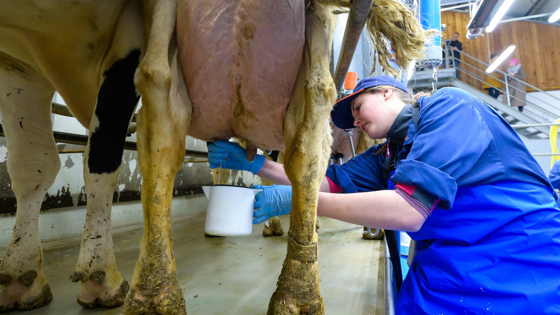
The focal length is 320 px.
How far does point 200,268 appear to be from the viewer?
6.63ft

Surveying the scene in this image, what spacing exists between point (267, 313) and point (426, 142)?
90 centimetres

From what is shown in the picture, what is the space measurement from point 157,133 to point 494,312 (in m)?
1.28

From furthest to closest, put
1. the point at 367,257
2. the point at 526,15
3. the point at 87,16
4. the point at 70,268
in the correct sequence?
the point at 526,15, the point at 367,257, the point at 70,268, the point at 87,16

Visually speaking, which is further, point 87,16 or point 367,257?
point 367,257

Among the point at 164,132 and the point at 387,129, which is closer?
the point at 164,132

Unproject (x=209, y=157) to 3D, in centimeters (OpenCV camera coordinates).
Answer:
(-38, 0, 174)

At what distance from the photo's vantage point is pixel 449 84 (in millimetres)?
11180

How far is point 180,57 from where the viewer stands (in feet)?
4.21

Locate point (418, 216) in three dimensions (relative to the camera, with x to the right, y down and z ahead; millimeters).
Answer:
(472, 201, 1102)

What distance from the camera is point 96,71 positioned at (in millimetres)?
1502

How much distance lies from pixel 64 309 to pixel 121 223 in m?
2.07

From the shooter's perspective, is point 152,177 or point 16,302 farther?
point 16,302

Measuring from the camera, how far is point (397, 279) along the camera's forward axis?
5.61ft

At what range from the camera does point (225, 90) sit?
4.33 feet

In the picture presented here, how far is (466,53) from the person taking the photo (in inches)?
550

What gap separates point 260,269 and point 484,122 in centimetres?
148

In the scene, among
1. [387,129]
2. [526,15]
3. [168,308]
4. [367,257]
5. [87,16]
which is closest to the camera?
[168,308]

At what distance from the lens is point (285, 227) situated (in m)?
3.88

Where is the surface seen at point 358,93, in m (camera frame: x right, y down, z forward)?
(0.39, -0.32, 1.60)

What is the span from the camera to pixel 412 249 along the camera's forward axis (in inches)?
58.2

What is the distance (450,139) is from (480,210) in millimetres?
284

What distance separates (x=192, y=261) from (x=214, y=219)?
105 cm
